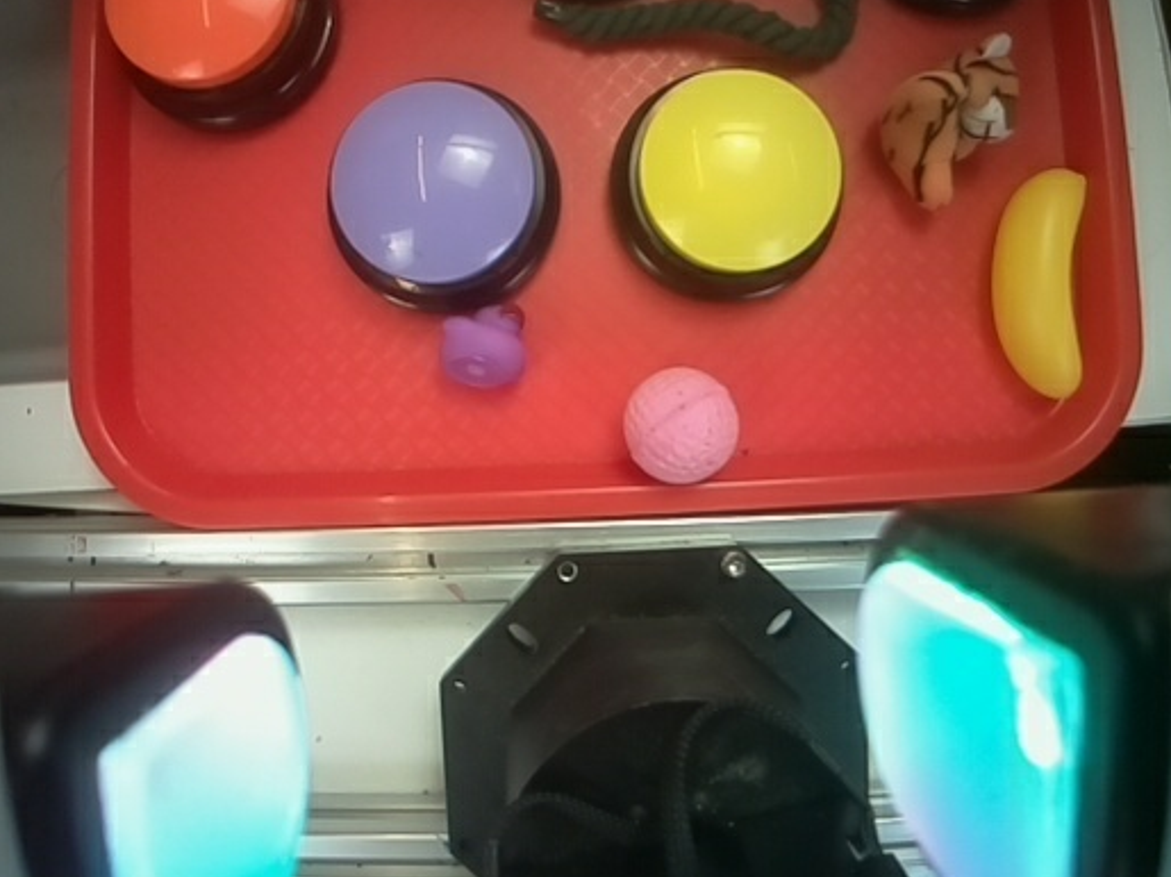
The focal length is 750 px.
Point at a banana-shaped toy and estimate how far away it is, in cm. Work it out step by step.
Pixel: (1037, 280)
Edge pixels: (1034, 391), (1040, 173)
Span in pixels = sqrt((1040 - 1034)**2 + (391 - 173)**2) = 218 px
Real span ~ 8.6 cm
Depth = focal length * real span / span in pixels = 750 * 8.6 / 218 = 29.6 cm
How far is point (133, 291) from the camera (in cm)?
29.7
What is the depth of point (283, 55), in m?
0.28
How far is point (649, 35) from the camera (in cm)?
29.5
